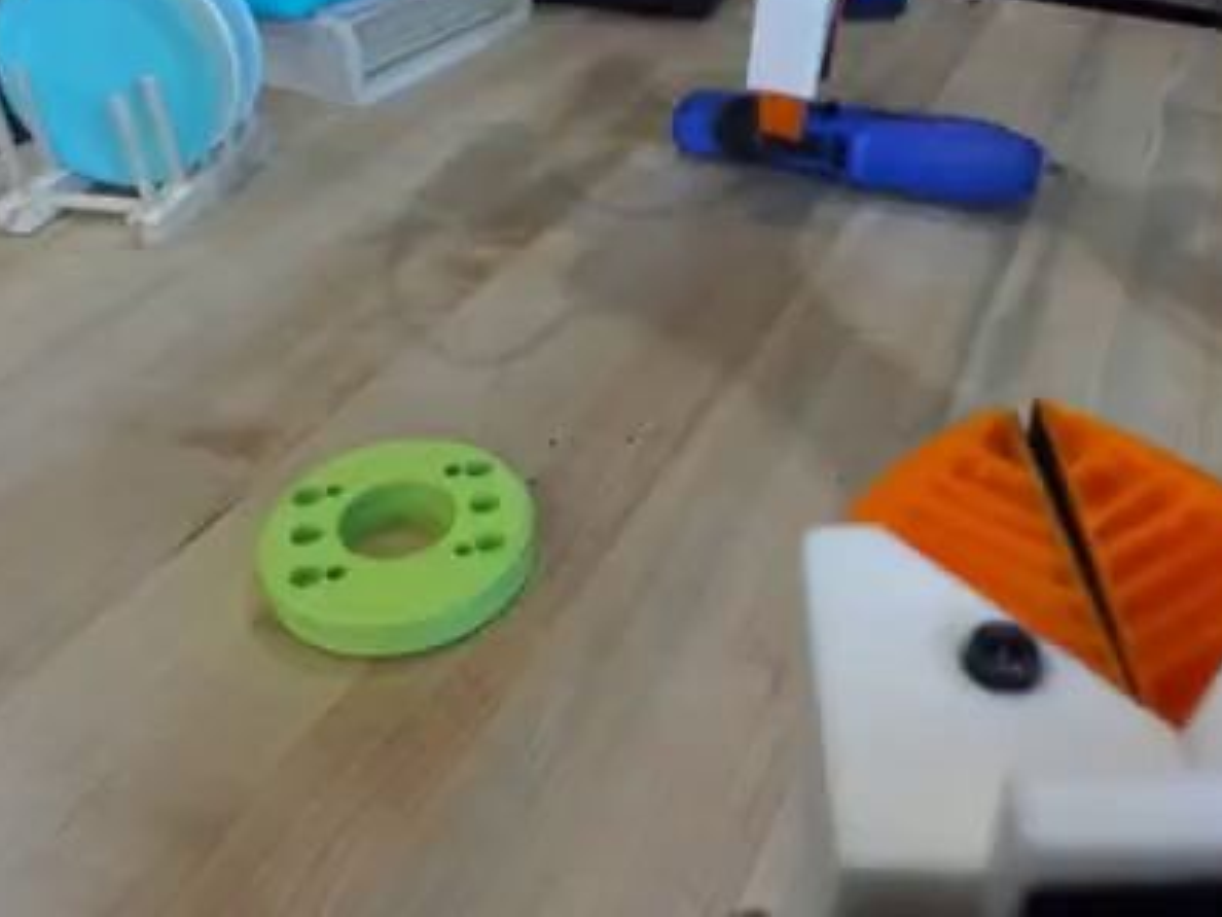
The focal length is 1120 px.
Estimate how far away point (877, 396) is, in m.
0.482
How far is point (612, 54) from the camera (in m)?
0.791
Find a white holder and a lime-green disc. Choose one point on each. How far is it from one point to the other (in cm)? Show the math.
White holder: at (171, 196), depth: about 56.7 cm
Lime-green disc: at (396, 529), depth: about 40.1 cm
Gap in the image plane: about 22.2 cm
Depth gap = 56.7 - 40.1 = 16.6 cm
Straight-line distance = sqrt(gap in the image plane^2 + depth gap^2) = sqrt(22.2^2 + 16.6^2) = 27.7 cm
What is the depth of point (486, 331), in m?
0.509
